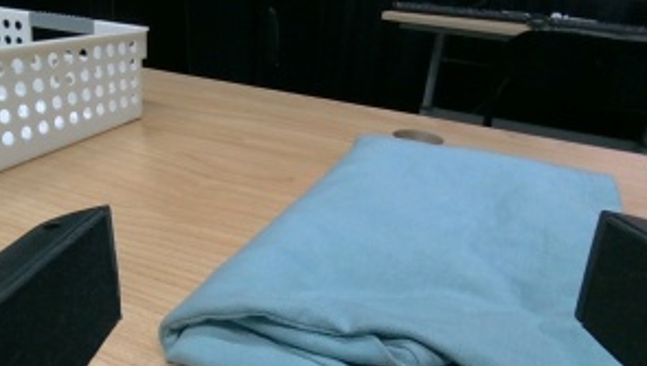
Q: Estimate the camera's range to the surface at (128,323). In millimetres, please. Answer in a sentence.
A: The surface at (128,323) sits 194 millimetres from the camera.
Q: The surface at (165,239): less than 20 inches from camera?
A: yes
